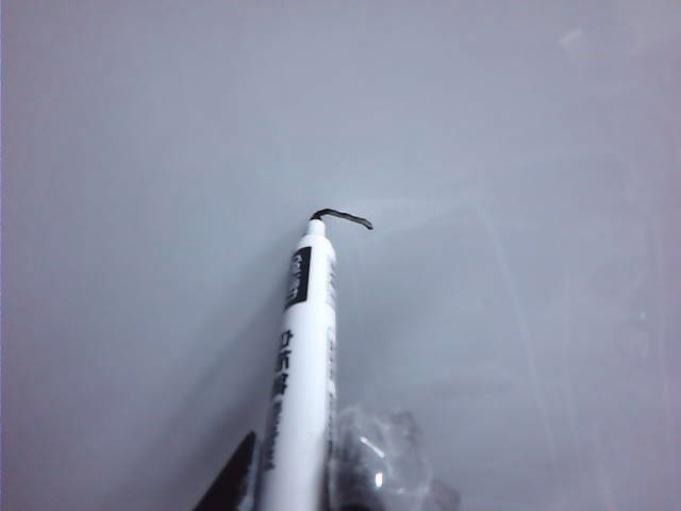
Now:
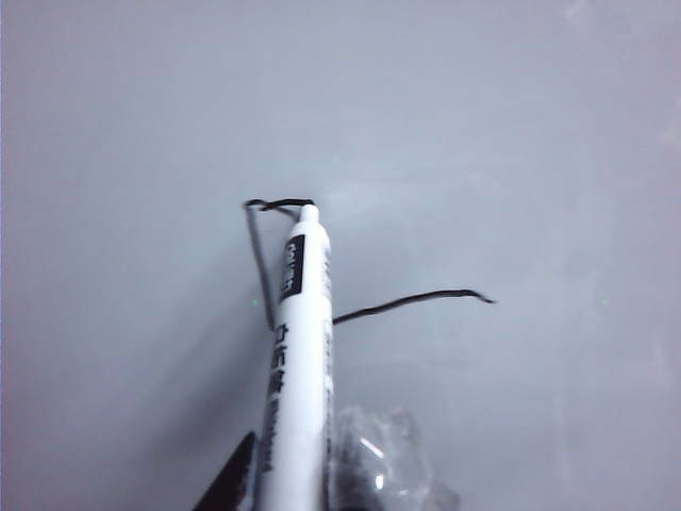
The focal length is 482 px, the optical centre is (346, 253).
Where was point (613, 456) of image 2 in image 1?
out of view
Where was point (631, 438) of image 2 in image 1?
out of view
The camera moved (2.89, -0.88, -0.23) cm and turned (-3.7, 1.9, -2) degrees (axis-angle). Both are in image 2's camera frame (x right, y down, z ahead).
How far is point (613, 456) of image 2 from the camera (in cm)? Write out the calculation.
Match in image 1: out of view, so can't triangulate
Estimated depth ≈ 17.7 cm
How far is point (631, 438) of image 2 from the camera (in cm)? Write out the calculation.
Match in image 1: out of view, so can't triangulate
Estimated depth ≈ 17.2 cm
